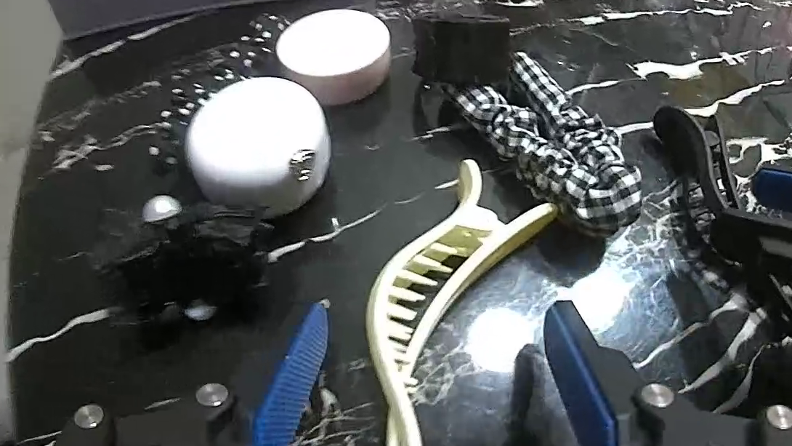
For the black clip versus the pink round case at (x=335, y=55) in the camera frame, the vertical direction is down.
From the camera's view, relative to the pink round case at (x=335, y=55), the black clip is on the right.
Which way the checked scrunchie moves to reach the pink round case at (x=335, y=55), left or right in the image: left.
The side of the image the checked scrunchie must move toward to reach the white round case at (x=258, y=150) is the left.
